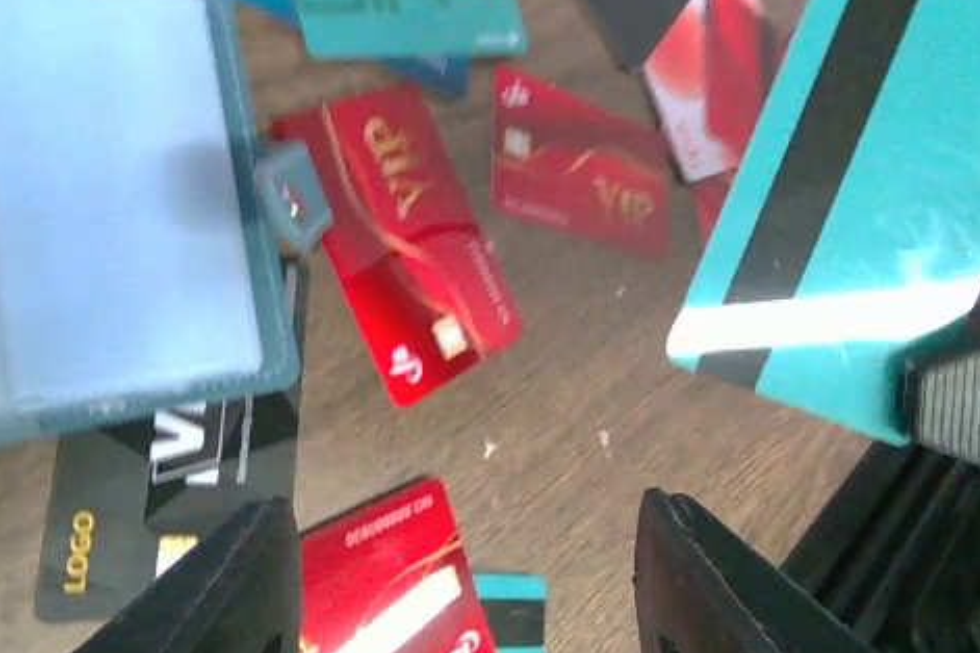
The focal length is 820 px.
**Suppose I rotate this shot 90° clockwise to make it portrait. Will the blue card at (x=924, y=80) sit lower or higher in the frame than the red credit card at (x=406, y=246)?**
lower

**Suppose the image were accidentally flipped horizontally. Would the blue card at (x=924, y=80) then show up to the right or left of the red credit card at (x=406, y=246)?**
left

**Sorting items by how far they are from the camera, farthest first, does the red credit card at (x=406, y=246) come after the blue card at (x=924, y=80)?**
no

